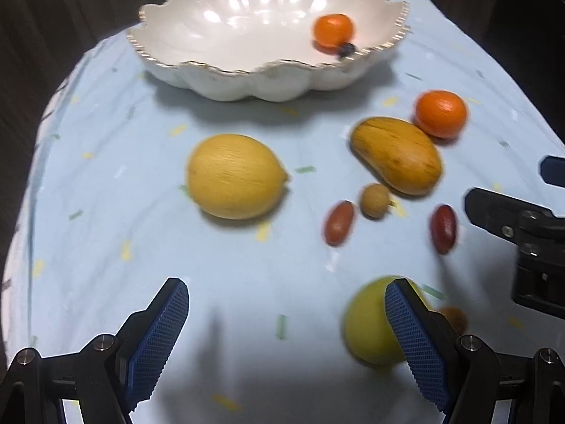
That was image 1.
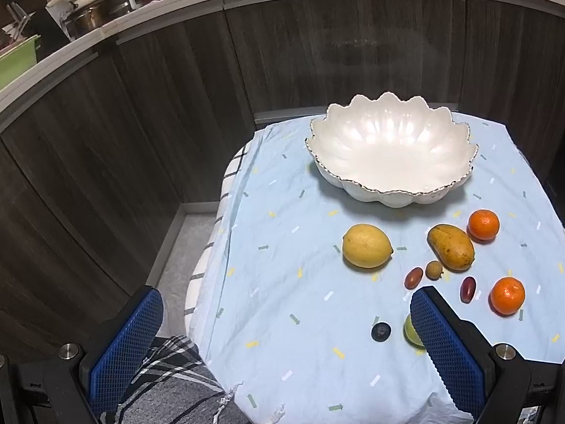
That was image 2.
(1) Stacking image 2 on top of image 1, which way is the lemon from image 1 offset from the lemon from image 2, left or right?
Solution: Left
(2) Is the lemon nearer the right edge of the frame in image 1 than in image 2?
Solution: No
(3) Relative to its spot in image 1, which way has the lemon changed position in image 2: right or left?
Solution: Right
